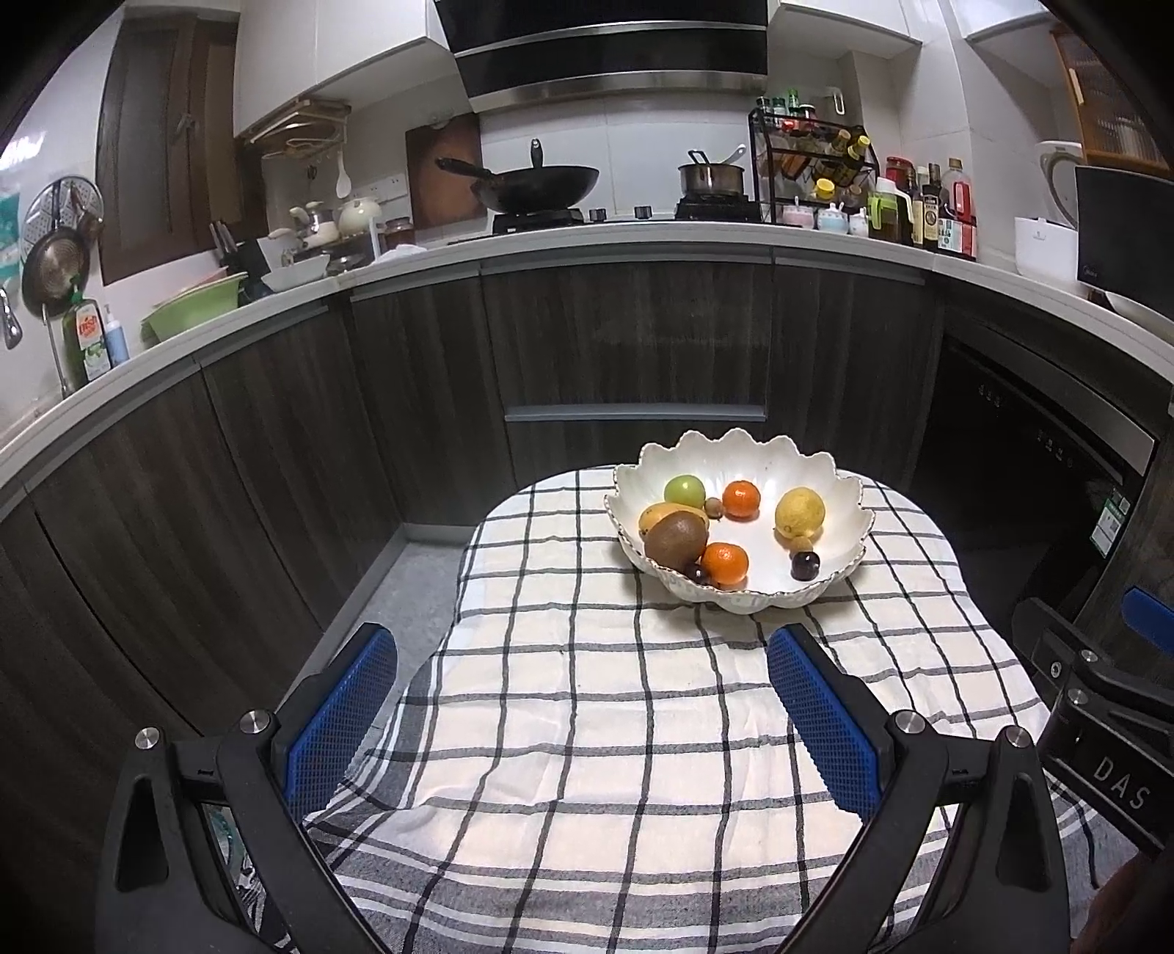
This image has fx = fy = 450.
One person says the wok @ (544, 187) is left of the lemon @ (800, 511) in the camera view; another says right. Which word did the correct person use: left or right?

Left.

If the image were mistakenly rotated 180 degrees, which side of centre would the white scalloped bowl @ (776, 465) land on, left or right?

Left.

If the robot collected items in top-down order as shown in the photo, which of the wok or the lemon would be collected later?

The lemon.

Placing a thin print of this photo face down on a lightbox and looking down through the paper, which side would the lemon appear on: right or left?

Left.

